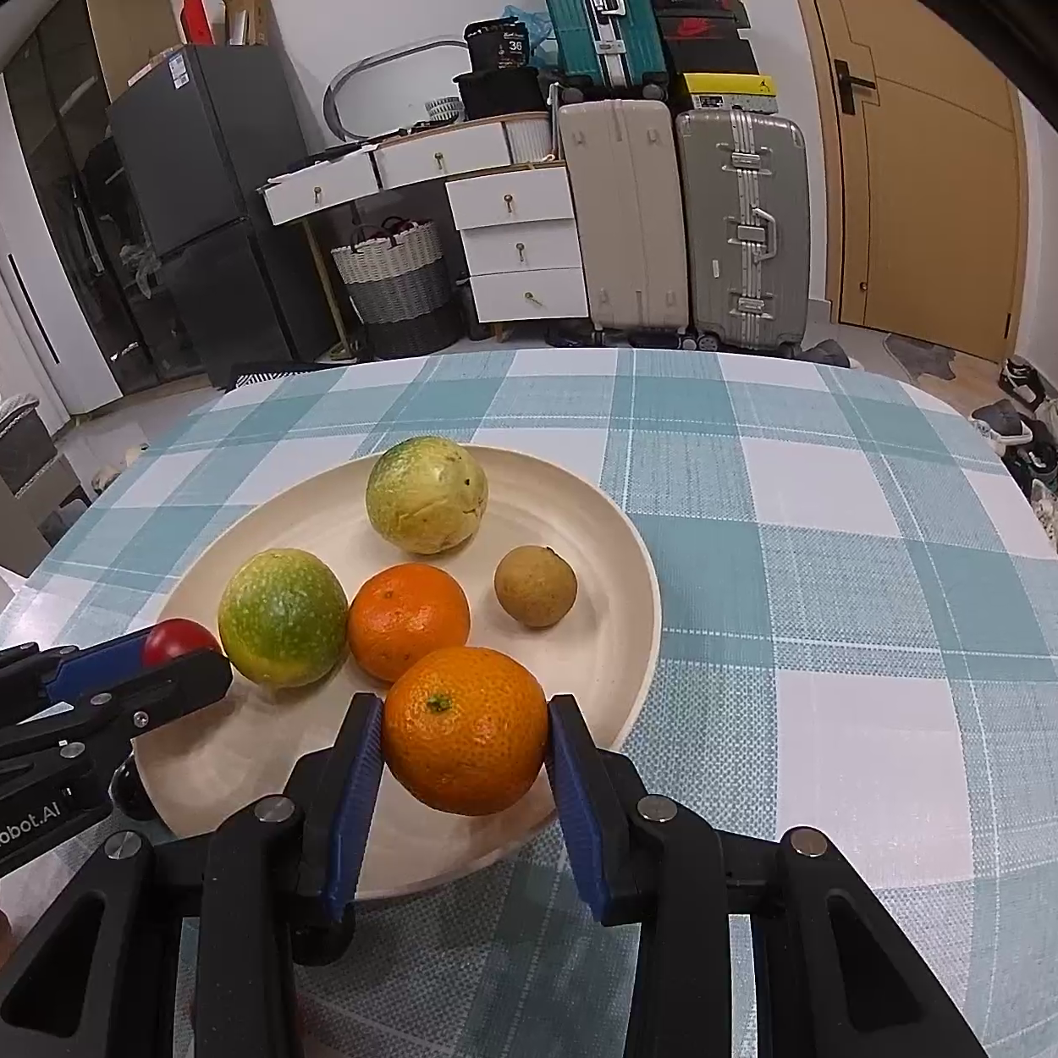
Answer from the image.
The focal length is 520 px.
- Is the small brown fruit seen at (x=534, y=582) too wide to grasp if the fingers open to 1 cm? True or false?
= True
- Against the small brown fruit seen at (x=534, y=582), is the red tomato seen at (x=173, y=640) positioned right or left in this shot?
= left
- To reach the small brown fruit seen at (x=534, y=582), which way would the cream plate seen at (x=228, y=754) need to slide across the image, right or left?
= right
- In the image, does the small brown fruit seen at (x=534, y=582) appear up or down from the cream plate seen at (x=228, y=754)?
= up
